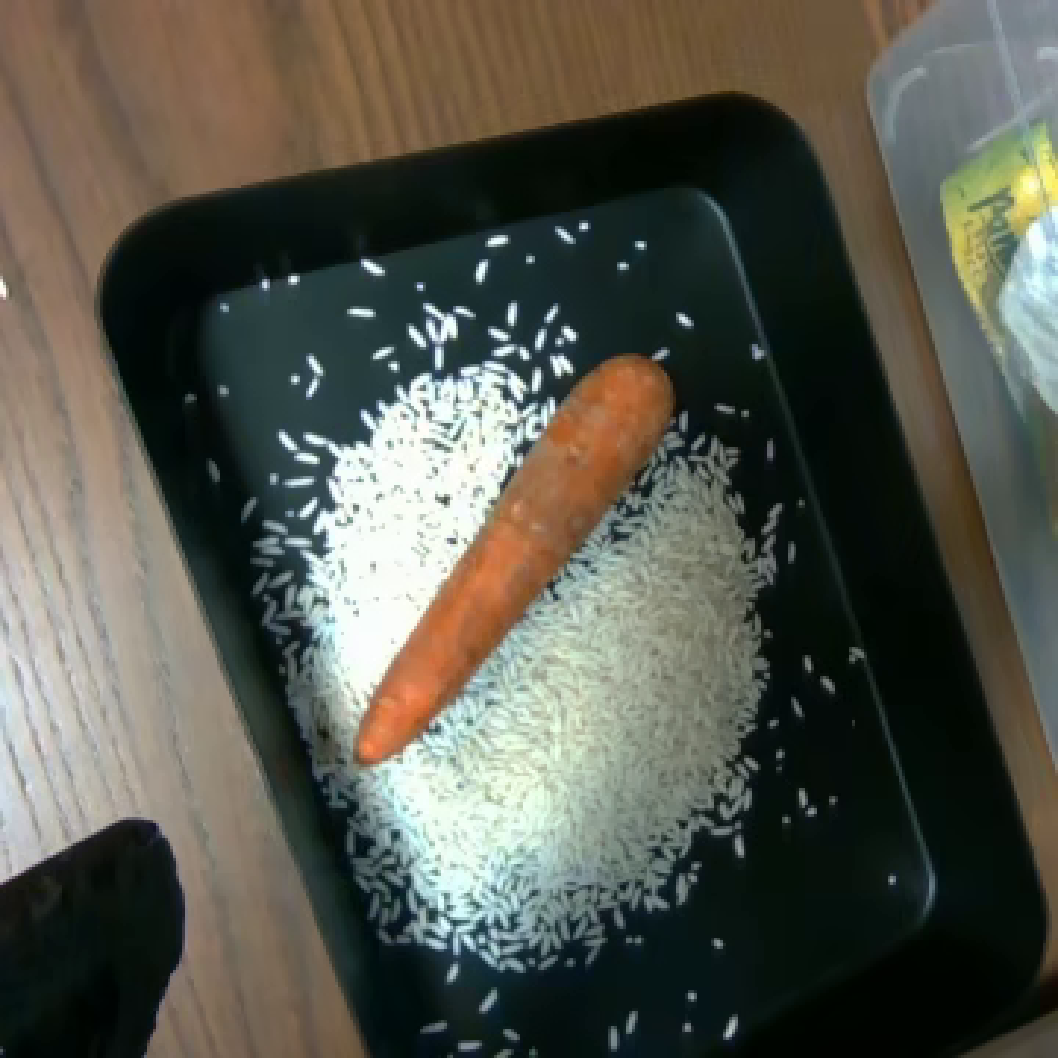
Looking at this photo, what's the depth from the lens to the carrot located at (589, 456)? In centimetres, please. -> 25.0 cm
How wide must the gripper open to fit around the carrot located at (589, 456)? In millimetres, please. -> 22 mm
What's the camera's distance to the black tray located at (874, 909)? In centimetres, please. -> 30.4 cm
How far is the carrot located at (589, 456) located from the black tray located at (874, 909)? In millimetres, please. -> 174 mm
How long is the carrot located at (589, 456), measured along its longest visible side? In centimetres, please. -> 12.9 cm
